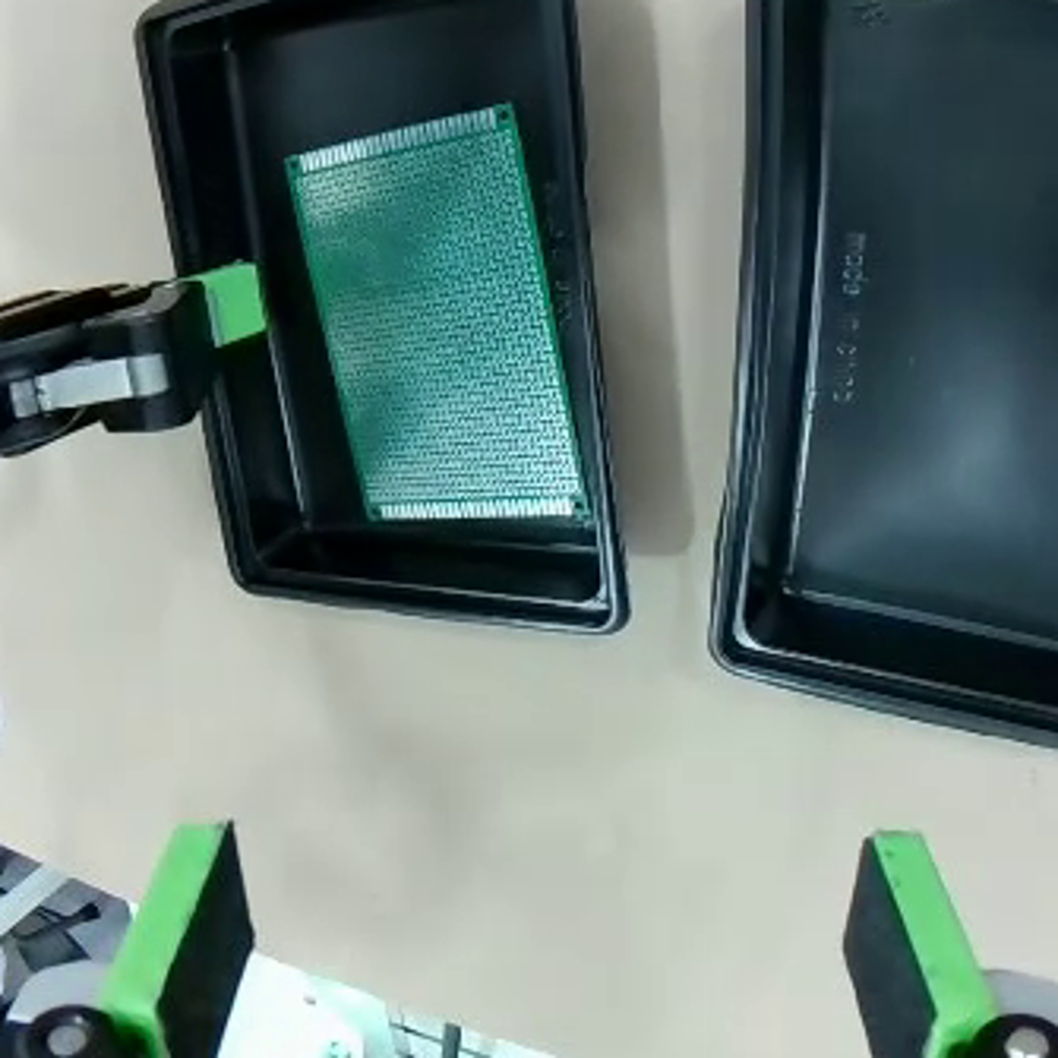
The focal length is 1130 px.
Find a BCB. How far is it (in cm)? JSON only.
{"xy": [443, 323], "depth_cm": 33.1}
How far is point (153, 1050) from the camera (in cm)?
9.3
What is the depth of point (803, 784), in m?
0.34
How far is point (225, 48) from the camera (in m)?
0.32
